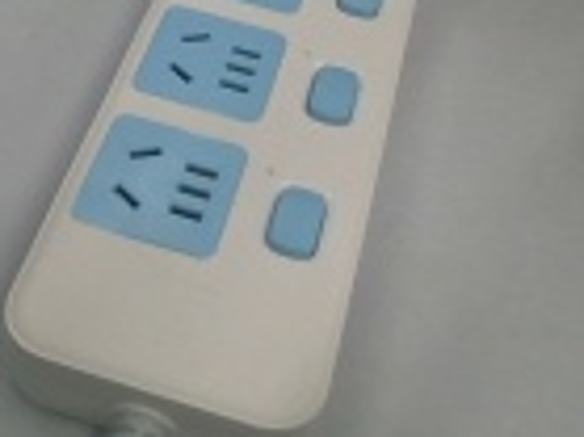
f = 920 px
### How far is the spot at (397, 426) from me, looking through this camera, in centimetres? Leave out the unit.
22.2

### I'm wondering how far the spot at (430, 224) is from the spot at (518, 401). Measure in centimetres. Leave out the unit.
5.3

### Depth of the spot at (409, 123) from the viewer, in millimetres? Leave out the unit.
277

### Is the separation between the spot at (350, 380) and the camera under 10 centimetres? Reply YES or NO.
NO

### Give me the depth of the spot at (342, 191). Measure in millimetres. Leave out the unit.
221

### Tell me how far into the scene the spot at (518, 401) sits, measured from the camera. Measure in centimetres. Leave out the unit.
23.1

